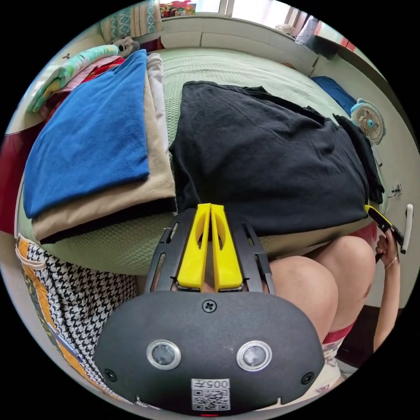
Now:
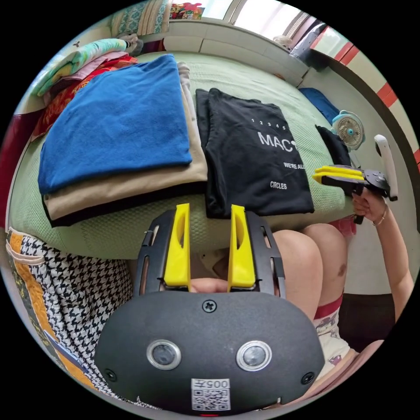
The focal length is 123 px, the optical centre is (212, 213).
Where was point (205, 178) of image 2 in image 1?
[168, 193]
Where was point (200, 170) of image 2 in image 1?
[157, 184]
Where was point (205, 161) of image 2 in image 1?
[170, 169]
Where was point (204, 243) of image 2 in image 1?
hidden
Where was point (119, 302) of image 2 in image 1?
[119, 303]
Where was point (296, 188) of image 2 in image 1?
[312, 196]
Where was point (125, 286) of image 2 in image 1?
[127, 288]
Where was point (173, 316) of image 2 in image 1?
on the gripper
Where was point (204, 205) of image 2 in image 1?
hidden
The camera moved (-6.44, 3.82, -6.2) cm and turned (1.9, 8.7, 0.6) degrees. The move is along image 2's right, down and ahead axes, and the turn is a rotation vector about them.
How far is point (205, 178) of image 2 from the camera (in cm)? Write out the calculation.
Same point in image 1: (168, 193)
Lens distortion: small
Corrected for the turn = (168, 193) rotated by (-1.9, -8.7, -0.6) degrees = (146, 197)
Shift in x = 146 - 205 = -59 px
Pixels from centre = 146 - 212 = -66 px
Depth = (focal length × move right - pixels from centre × move ahead) / shift = (123 × (-6.44) - (-66) × (-6.2)) / (-59) = (-792.12 - 409.2) / (-59) = -1201.32 / (-59) = 20.4 cm
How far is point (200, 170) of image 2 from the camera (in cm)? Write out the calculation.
Same point in image 1: (157, 184)
Lens distortion: too large to triangulate
Depth by eye ≈ 18.8 cm
